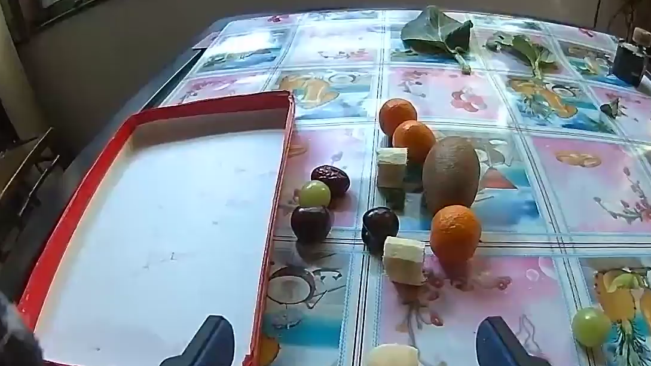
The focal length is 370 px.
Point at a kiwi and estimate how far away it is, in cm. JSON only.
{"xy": [449, 171], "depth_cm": 23.7}
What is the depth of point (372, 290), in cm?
22.2
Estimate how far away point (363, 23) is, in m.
0.53
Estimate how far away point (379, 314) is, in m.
0.21
